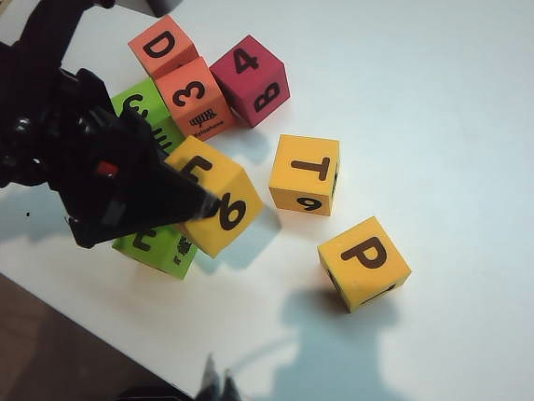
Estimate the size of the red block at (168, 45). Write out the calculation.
True size ≈ 5.1 cm
Edges: (143, 65), (184, 33)
Apparent size = √((184 − 143)² + (65 − 33)²) = 52 px
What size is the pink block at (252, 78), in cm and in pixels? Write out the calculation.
True size ≈ 6.9 cm
Edges: (229, 51), (277, 107)
Apparent size = √((277 − 229)² + (107 − 51)²) = 74 px
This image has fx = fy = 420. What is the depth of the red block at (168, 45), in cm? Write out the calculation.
Depth = focal length × true size / apparent size = 420 × 5.1 / 52 = 41.2 cm
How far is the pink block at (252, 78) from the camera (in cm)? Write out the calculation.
Depth = focal length × true size / apparent size = 420 × 6.9 / 74 = 39.2 cm
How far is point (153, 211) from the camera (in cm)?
20.8
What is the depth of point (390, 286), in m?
0.321
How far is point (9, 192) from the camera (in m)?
0.454
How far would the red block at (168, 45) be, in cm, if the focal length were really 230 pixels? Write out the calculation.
Depth = focal length × true size / apparent size = 230 × 5.1 / 52 = 22.6 cm
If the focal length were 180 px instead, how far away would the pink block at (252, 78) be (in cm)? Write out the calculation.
Depth = focal length × true size / apparent size = 180 × 6.9 / 74 = 16.8 cm
